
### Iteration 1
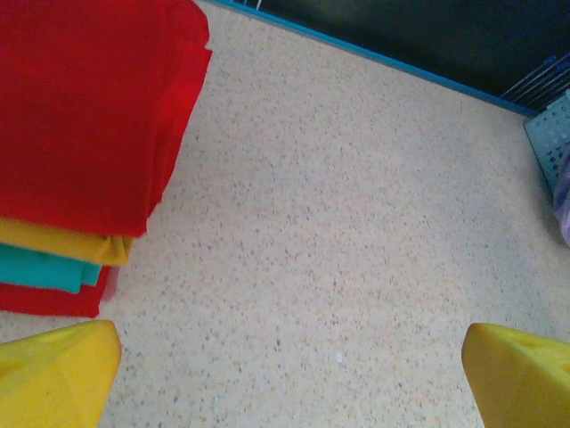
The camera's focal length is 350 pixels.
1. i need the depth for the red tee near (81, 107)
The camera is 18.8 centimetres from the red tee near (81, 107).
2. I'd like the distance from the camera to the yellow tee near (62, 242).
It's 19.0 centimetres away.
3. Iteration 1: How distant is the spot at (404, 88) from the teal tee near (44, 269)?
Roughly 52.0 centimetres in a straight line.

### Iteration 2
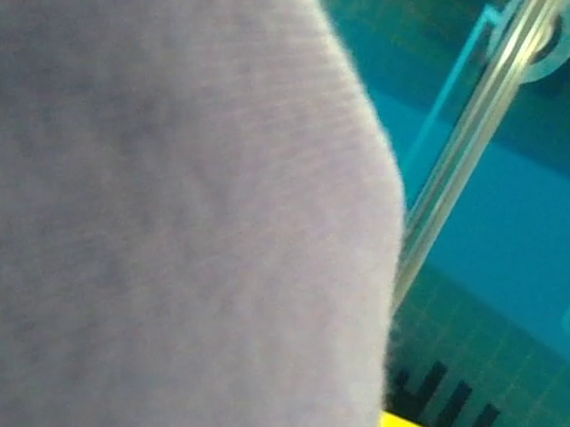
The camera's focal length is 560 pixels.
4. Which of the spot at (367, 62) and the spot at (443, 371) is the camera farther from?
the spot at (443, 371)
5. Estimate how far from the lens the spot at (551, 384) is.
67.7 centimetres, roughly.
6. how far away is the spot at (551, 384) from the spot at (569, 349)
It's about 4.9 centimetres.
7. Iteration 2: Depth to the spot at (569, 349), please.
Estimated at 66.5 centimetres.
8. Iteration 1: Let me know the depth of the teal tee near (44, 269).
The depth is 20.9 centimetres.

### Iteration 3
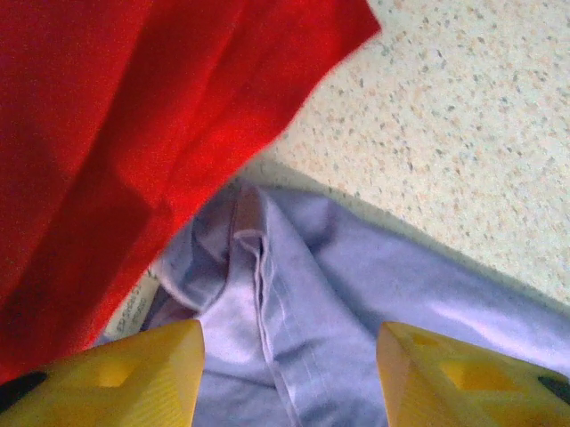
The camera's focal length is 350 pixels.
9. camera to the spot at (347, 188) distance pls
Estimated at 19.6 centimetres.
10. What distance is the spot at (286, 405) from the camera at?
19.3 centimetres from the camera.
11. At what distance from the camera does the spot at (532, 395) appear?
Approximately 5.7 centimetres.
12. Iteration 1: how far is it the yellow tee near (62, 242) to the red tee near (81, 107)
About 7.5 centimetres apart.

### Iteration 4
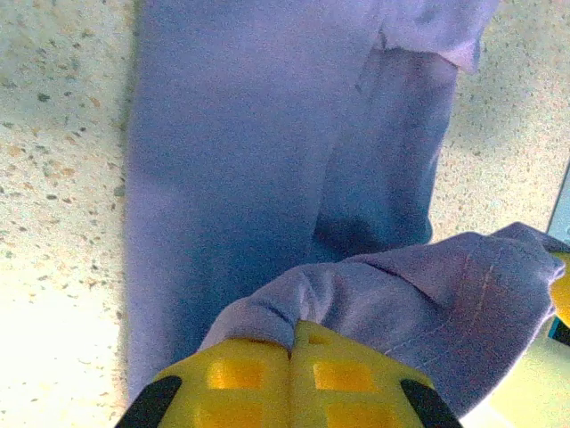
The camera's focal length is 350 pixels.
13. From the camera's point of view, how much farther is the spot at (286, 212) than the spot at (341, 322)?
By about 4.7 centimetres.

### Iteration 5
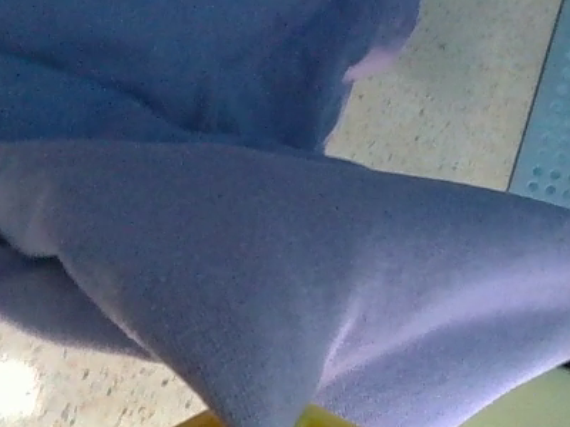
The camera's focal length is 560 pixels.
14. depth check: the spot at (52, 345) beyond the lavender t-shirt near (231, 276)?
yes
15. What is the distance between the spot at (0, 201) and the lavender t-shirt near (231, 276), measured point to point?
Best guess: 7.7 centimetres.
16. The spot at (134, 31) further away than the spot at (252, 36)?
no
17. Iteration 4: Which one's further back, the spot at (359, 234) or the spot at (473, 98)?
The spot at (473, 98) is the farther one.
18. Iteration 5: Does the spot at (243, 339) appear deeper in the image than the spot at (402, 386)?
no
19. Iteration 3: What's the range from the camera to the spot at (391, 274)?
Looks like 21.4 centimetres.
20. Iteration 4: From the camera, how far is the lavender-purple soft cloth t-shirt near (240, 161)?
The depth is 14.4 centimetres.
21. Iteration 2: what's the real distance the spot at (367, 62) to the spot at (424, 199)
roughly 25.0 centimetres
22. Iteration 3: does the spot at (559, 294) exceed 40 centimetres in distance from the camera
no
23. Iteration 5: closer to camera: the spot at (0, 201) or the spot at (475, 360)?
The spot at (0, 201) is closer to the camera.
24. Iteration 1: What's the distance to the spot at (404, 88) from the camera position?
Close to 53.7 centimetres.
